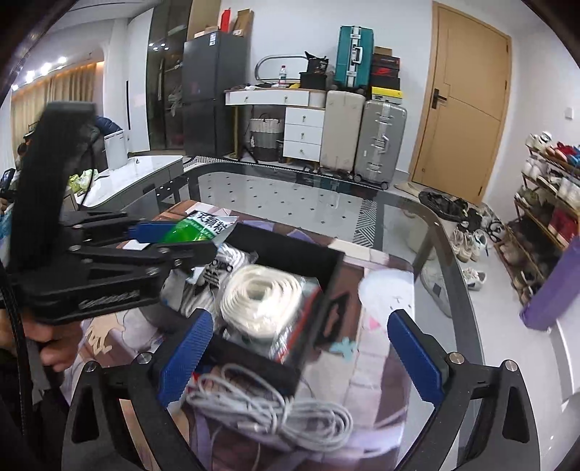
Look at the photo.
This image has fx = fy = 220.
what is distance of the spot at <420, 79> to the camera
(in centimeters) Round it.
Approx. 142 cm

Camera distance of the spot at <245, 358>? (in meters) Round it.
Approx. 0.13 m

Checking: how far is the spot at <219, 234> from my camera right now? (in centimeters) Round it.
Approx. 17 cm

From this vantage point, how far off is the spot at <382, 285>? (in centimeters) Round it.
Approx. 28 cm

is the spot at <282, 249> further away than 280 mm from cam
No

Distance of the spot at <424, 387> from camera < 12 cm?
Yes

